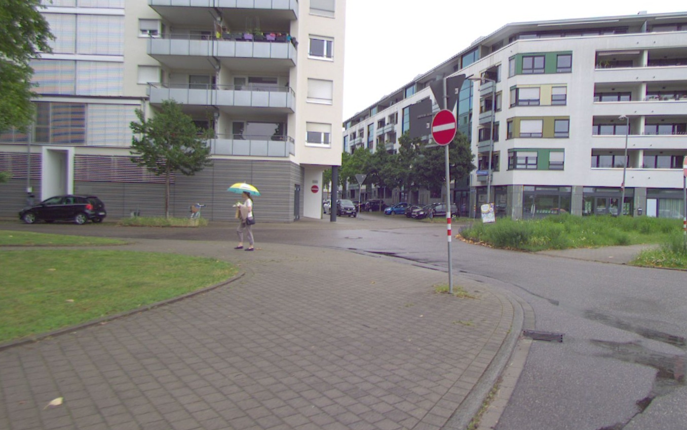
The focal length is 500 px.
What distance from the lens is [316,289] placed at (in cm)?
813

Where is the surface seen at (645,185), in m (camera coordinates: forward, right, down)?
(41.25, 25.78, -2.41)

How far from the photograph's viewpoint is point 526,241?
17.1 meters

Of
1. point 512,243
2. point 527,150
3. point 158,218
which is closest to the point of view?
point 512,243

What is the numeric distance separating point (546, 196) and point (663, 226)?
1974cm

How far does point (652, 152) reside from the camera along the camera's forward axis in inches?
1709

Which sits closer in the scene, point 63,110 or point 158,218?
point 158,218

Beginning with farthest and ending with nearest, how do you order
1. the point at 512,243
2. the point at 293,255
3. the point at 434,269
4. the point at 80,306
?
the point at 512,243 > the point at 293,255 > the point at 434,269 > the point at 80,306

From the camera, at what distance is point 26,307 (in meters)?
5.97

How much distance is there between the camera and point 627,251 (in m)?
16.4

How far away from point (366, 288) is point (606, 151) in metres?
43.9

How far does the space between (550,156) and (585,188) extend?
4082mm

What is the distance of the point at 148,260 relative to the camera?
406 inches

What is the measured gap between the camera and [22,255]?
1061 centimetres

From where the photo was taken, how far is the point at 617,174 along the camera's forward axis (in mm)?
41987

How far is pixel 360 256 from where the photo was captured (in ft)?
46.7

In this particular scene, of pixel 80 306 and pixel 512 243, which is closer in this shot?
pixel 80 306

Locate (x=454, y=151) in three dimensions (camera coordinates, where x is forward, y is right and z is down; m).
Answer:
(43.67, 9.79, -5.37)

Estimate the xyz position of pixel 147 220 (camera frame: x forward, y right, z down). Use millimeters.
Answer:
(26004, -9758, 268)

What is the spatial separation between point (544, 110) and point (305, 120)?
77.0ft

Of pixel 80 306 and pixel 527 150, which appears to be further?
pixel 527 150

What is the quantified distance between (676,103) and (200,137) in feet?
125

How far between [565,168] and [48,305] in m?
45.4
